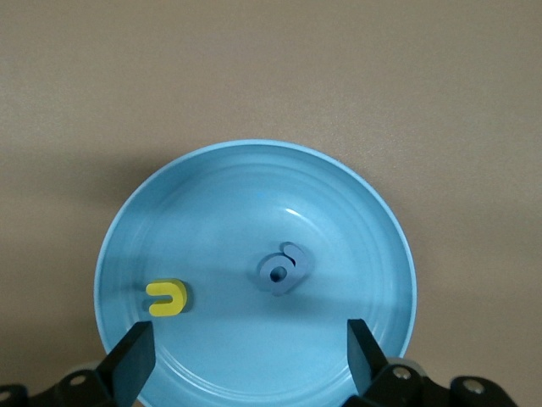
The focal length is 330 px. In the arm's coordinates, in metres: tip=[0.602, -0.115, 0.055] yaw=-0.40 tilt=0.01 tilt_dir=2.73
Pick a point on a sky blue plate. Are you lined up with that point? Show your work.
Sky blue plate: at (356, 204)
Spot straight below the gripper: (256, 284)
Gap right in the picture ~ 0.063 m
Gap up in the picture ~ 0.053 m
Picture right, in the arm's axes = (cos(yaw), sin(yaw)) = (cos(-0.40), sin(-0.40)) = (0.921, -0.389)
Picture up, in the arm's axes = (-sin(yaw), cos(yaw)) = (0.389, 0.921)
Move = gap right * picture right + gap up * picture up = 0.063 * (0.921, -0.389) + 0.053 * (0.389, 0.921) = (0.079, 0.024) m
New position = tip + move = (0.602, -0.115) + (0.079, 0.024) = (0.681, -0.091) m
Distance to move = sqrt(0.079**2 + 0.024**2) = 0.083 m
Lined up (within 0.02 m)? 0.083 >= 0.02, so no
